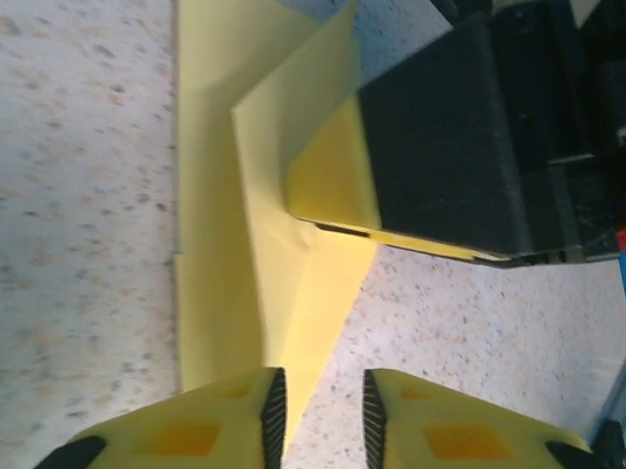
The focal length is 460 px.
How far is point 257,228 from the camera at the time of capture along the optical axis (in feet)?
0.47

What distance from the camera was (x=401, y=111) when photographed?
0.11 metres

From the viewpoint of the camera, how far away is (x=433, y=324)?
229mm

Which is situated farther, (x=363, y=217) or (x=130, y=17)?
(x=130, y=17)

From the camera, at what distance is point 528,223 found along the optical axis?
0.353ft

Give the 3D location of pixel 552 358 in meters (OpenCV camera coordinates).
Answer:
(0.175, 0.091, 0.334)

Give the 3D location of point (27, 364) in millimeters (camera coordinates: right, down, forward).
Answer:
(-67, 31, 108)

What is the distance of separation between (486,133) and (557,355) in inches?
11.72

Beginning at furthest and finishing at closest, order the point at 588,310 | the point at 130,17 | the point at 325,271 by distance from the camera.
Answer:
the point at 588,310 → the point at 325,271 → the point at 130,17

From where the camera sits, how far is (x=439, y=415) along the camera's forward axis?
0.07 metres

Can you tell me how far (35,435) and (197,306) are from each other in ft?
0.17

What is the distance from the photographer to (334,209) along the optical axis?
12.3cm

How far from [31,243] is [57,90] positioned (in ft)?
0.13

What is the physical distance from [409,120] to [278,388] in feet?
0.22

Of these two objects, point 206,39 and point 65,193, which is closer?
point 65,193

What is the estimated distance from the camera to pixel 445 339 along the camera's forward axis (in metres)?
0.23

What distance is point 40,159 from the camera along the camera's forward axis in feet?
0.37

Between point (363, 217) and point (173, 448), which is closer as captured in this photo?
point (173, 448)

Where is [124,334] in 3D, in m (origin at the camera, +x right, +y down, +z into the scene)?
(-0.051, 0.027, 0.124)

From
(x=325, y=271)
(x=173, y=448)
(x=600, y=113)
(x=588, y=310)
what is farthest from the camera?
(x=588, y=310)

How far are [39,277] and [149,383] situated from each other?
4.1 cm

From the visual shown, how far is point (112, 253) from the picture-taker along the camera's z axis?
0.12m

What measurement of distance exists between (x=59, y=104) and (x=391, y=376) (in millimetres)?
106
